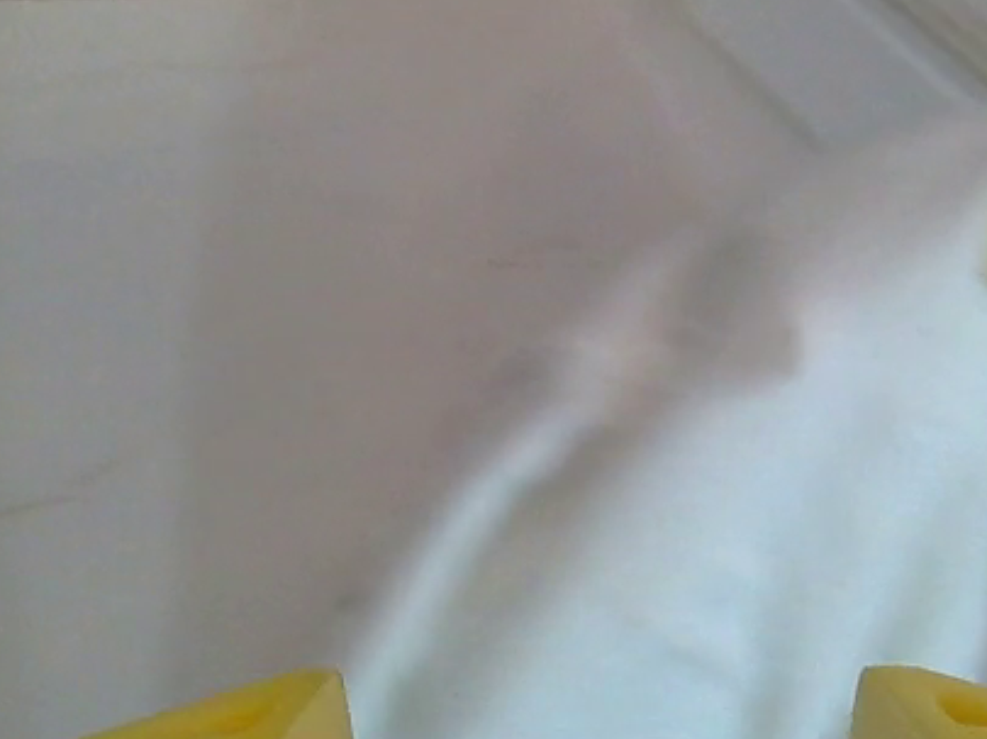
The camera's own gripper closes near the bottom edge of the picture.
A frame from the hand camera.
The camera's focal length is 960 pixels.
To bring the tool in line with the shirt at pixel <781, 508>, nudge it right.
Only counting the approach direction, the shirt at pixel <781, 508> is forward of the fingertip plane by 6.1 centimetres.
